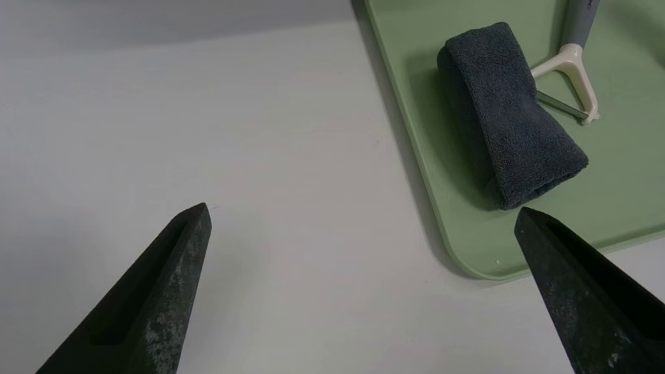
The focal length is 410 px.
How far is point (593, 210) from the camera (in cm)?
31.2
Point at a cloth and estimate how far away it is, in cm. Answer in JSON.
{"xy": [509, 115], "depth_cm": 26.7}
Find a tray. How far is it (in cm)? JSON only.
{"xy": [656, 192], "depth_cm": 32.5}
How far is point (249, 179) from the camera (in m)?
0.279
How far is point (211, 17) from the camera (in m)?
0.308
